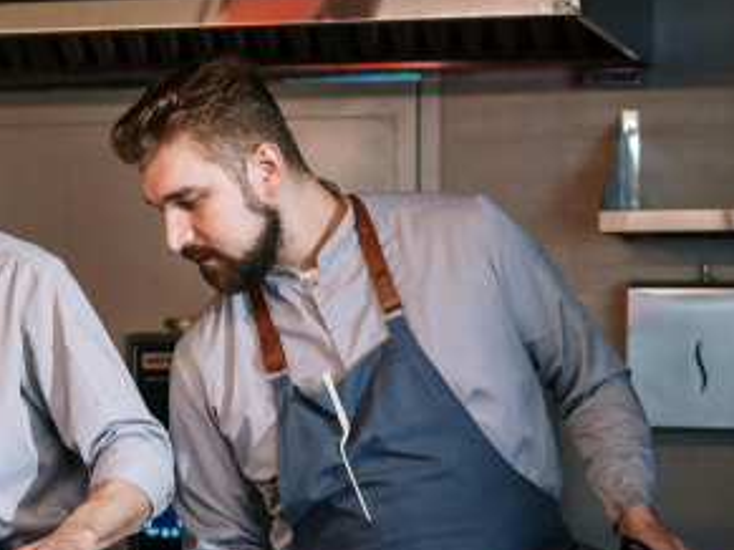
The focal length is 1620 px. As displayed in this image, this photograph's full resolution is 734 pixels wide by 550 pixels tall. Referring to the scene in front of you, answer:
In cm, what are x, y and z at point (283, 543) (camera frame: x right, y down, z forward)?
(-13, 43, 256)

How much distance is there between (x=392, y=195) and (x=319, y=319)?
264 mm

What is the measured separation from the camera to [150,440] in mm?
2415

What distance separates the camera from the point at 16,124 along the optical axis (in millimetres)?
4298

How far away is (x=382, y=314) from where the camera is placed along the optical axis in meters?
2.51

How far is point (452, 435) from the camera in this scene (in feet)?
8.07

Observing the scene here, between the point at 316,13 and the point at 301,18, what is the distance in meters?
0.03

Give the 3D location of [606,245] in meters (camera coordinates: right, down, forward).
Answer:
(0.59, -0.07, 4.06)

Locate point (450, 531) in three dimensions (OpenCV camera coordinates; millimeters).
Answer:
(124, 382, 2421)

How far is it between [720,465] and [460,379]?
1.70 metres

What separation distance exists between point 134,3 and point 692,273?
155 cm

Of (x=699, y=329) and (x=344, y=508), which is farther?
(x=699, y=329)

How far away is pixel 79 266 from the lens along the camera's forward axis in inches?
168

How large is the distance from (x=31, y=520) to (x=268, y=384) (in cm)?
43

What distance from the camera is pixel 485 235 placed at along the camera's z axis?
2566mm

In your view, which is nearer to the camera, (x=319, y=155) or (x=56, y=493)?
(x=56, y=493)

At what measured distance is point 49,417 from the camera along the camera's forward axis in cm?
254

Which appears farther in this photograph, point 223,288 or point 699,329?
point 699,329

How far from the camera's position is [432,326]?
8.18ft

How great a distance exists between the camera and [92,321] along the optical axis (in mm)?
2542

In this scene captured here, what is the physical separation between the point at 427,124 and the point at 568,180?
380 millimetres
